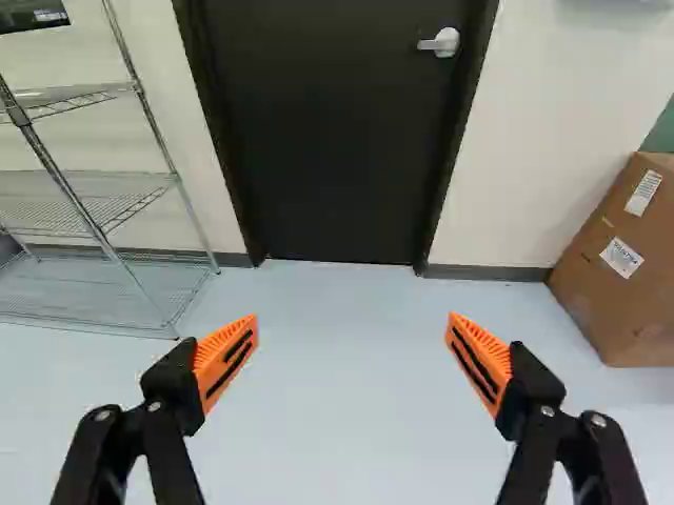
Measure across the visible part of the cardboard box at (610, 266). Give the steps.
Physical size ≈ 70.8 cm
Opposite edges: (610, 189), (610, 364)
Size in the image = 364 − 189 = 175 px
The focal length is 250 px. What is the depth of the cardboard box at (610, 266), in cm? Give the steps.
Distance = focal length × physical size ÷ size in the image = 250 × 70.8 ÷ 175 = 101.1 cm
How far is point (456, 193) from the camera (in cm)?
110.5
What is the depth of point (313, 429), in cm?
80.2
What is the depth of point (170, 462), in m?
0.08
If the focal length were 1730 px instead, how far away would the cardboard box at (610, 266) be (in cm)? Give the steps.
Distance = focal length × physical size ÷ size in the image = 1730 × 70.8 ÷ 175 = 699.9 cm
